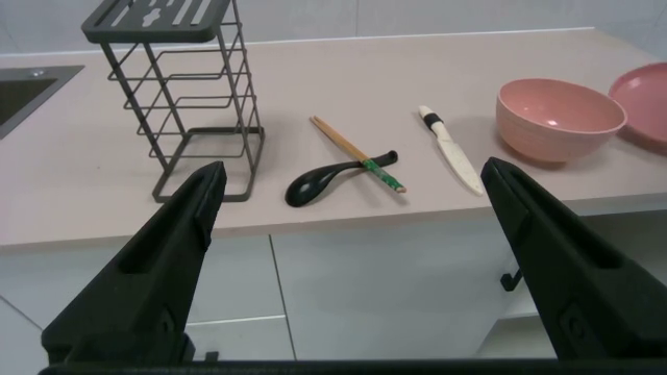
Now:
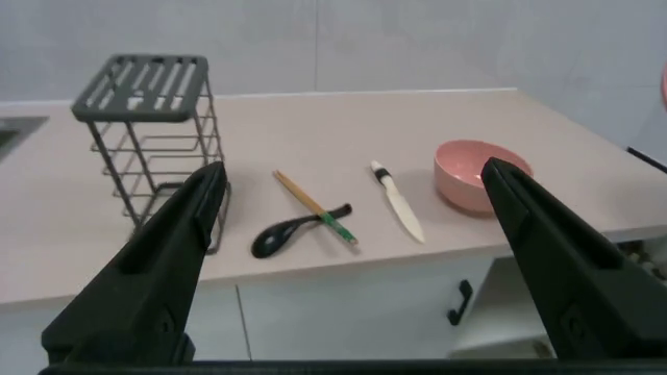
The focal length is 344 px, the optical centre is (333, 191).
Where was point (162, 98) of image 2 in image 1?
[181, 14]
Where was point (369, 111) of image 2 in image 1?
[417, 54]
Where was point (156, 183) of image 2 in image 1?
[186, 128]
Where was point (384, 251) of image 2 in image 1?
[434, 202]
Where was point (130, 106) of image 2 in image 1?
[146, 23]
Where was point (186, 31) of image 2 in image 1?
out of view
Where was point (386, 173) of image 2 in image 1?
[437, 119]
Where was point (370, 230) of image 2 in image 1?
[419, 180]
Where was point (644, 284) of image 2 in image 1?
on the gripper
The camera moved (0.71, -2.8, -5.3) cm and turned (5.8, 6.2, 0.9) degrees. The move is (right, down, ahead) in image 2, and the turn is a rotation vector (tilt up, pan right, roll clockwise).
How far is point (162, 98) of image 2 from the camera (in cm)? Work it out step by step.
Match in image 1: (181, 14)
Lens distortion: small
With the camera's turn undone = (181, 14) rotated by (-5.8, -6.2, -0.9) degrees = (140, 50)
Disparity in y = 50 − 98 = -48 px
Pixels from centre = 50 − 191 = -141 px
Depth = (focal length × move down − pixels from centre × move ahead) / disparity = (344 × (-2.8) − (-141) × (-5.3)) / (-48) = (-963.2 − 747.3) / (-48) = -1710.5 / (-48) = 35.6 cm
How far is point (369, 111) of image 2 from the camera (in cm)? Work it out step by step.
Match in image 1: (417, 54)
Lens distortion: small
With the camera's turn undone = (417, 54) rotated by (-5.8, -6.2, -0.9) degrees = (374, 94)
Disparity in y = 94 − 111 = -17 px
Pixels from centre = 94 − 191 = -97 px
Depth = (focal length × move down − pixels from centre × move ahead) / disparity = (344 × (-2.8) − (-97) × (-5.3)) / (-17) = (-963.2 − 514.1) / (-17) = -1477.3 / (-17) = 86.9 cm
